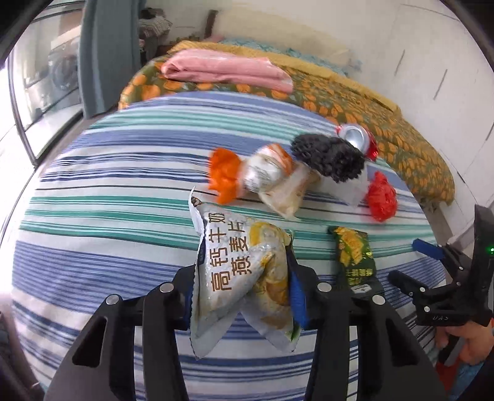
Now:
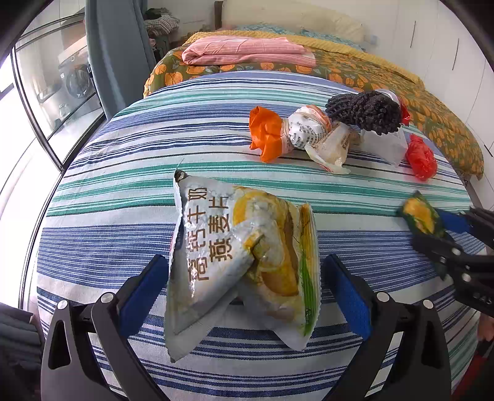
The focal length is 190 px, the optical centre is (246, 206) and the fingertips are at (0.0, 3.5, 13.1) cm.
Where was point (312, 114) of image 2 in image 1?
[273, 157]
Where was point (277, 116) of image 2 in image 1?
[237, 158]
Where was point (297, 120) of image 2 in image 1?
[256, 163]
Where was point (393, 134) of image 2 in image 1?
[352, 180]
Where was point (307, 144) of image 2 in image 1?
[261, 190]
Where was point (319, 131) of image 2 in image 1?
[275, 177]
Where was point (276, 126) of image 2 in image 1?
[233, 169]
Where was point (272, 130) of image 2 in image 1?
[229, 174]
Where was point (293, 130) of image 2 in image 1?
[249, 175]
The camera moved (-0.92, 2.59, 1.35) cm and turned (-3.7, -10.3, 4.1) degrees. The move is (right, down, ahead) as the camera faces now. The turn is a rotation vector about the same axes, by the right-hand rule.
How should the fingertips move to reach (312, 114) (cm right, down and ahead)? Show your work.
In image 1: (273, 157)
Lens distortion: too large to triangulate
Depth by eye ≈ 16.5 cm
Right of the camera ≈ 6.6 cm
Down from the camera ≈ -9.2 cm
From the fingertips = (right, down, depth) − fingertips = (6.6, -9.2, 16.5) − (0.0, 3.5, 13.1) = (6.6, -12.7, 3.4) cm
Would closing now pinch that exact spot? no
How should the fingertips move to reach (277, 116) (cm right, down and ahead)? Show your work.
In image 1: (237, 158)
Lens distortion: too large to triangulate
Depth by eye ≈ 16.1 cm
Right of the camera ≈ 2.9 cm
Down from the camera ≈ -8.5 cm
From the fingertips = (right, down, depth) − fingertips = (2.9, -8.5, 16.1) − (0.0, 3.5, 13.1) = (2.9, -12.0, 3.0) cm
Would closing now pinch that exact spot? no
